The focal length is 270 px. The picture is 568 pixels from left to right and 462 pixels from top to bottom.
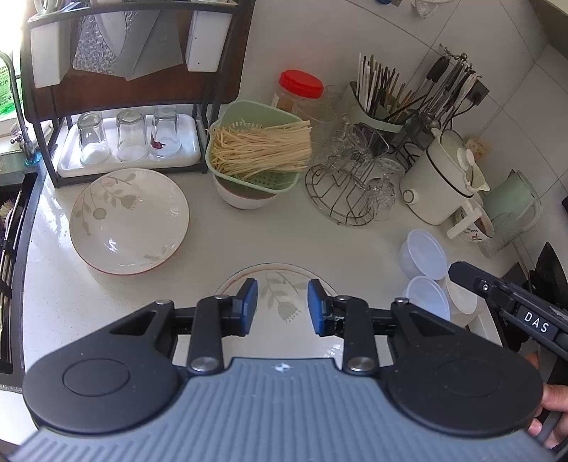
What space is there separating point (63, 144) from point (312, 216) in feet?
1.729

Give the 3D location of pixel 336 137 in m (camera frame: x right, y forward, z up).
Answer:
(0.101, 0.491, 0.167)

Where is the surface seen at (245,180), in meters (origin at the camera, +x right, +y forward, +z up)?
(-0.056, 0.386, 0.063)

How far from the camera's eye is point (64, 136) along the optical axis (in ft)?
1.277

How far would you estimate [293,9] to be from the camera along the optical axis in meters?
0.382

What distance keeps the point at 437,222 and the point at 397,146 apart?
0.892 ft

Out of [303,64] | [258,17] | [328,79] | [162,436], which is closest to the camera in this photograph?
[162,436]

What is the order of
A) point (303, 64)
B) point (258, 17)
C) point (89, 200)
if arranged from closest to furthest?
point (89, 200)
point (258, 17)
point (303, 64)

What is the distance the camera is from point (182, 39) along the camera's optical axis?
11.08 inches

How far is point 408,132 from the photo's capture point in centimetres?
70.9

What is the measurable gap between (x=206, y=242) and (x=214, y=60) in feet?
0.860

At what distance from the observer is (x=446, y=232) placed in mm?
638

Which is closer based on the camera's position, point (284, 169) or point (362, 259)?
point (284, 169)

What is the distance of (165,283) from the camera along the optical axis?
1.076ft

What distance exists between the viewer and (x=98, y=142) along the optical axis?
383 mm

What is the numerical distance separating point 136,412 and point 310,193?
1.656 feet

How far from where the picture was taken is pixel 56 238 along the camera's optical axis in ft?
0.958

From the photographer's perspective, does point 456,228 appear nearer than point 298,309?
No

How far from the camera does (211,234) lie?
0.398 m

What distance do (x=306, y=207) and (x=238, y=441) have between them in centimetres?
47.2

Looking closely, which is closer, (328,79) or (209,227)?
(209,227)

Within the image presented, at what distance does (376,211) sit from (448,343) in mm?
532

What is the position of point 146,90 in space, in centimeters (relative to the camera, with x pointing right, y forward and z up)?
(-22.9, 36.0, 22.1)
